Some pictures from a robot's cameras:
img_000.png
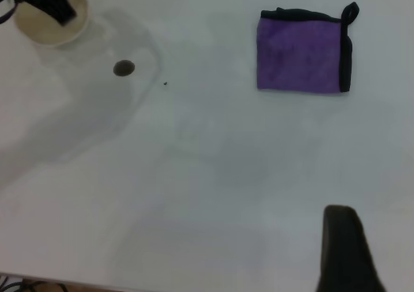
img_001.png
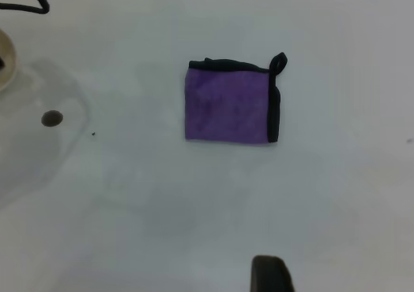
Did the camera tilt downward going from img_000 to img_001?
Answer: No.
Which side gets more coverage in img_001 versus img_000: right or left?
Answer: Right.
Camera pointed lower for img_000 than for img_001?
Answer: Yes.
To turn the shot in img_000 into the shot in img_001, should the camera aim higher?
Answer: Yes.
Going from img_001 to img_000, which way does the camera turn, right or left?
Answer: Left.
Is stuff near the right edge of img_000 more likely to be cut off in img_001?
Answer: No.
